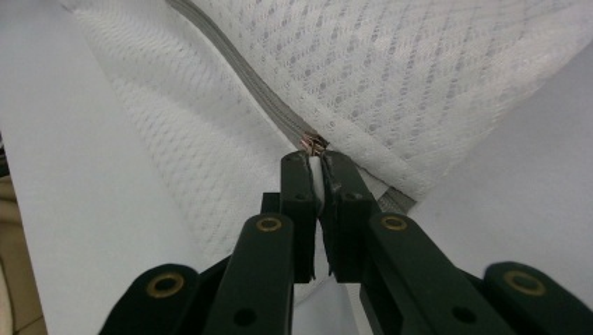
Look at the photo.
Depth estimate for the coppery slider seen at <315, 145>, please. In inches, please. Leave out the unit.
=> 4.4
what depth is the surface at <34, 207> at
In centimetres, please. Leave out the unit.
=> 17.9
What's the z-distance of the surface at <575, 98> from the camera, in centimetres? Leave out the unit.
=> 10.5
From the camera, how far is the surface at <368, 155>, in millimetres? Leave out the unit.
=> 103
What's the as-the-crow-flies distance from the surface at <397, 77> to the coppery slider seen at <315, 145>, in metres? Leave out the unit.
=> 0.038
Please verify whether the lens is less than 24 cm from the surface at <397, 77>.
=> yes
